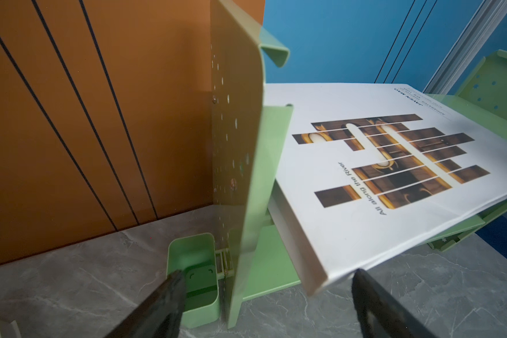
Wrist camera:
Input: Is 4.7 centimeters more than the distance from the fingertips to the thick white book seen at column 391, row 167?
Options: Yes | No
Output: No
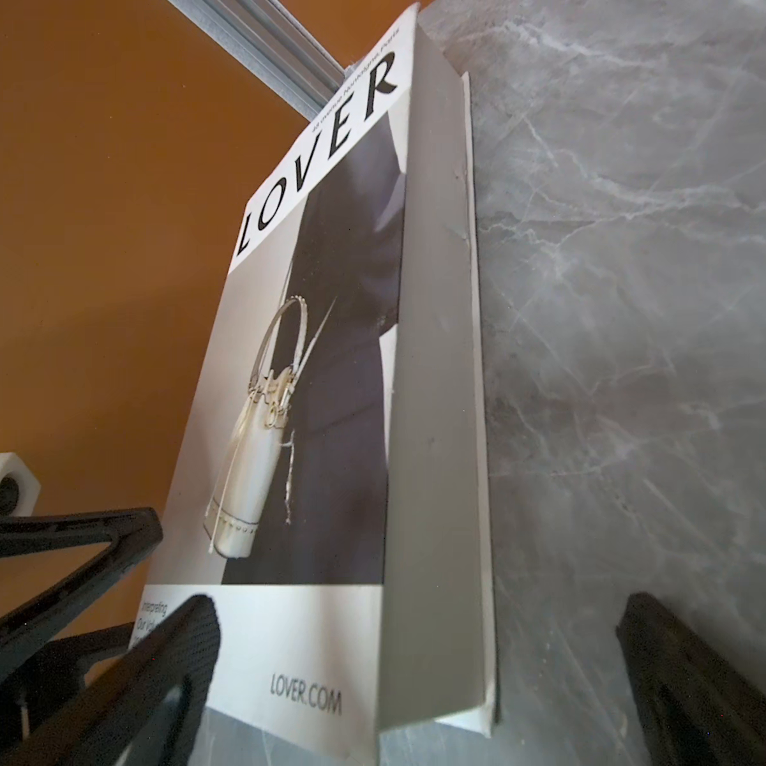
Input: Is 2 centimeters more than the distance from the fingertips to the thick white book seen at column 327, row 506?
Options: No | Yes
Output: No
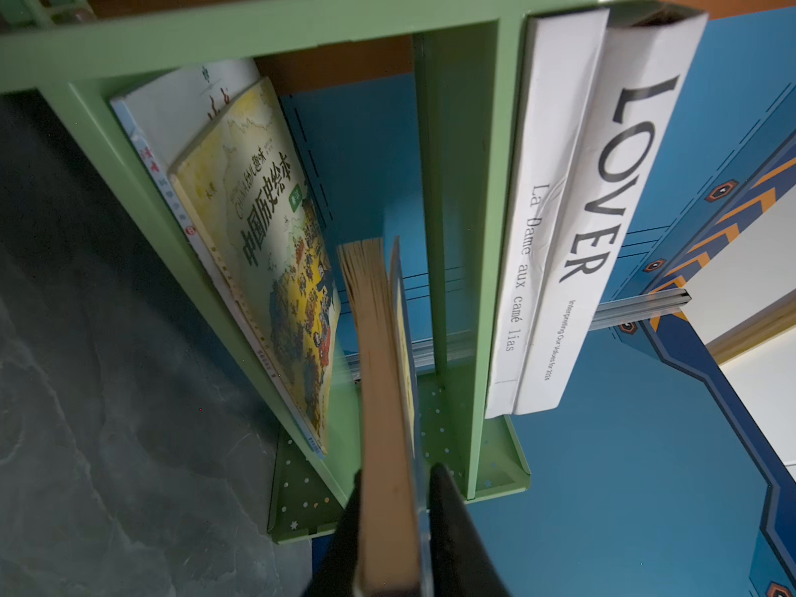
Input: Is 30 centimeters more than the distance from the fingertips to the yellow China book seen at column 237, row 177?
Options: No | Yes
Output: Yes
